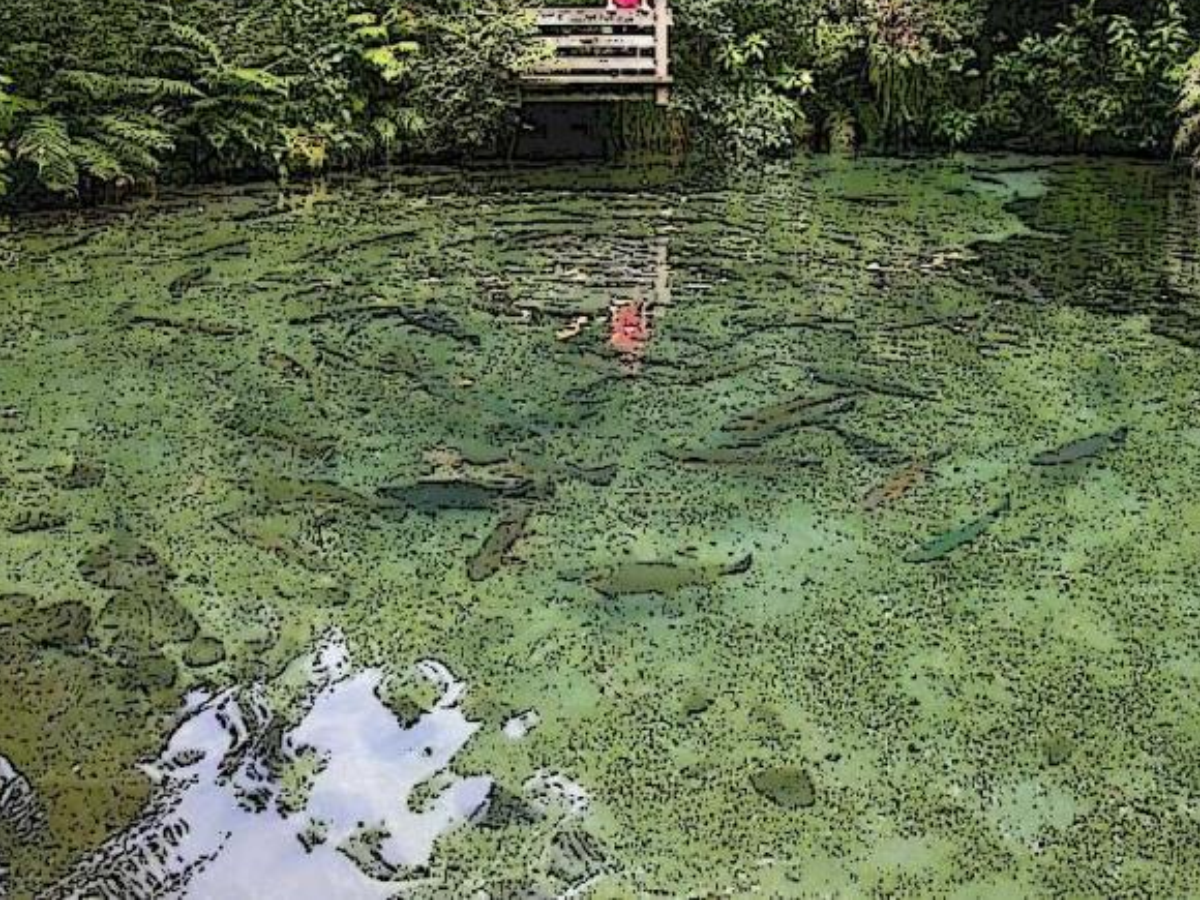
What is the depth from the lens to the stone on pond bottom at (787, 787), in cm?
209.0
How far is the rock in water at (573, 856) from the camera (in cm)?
192.2
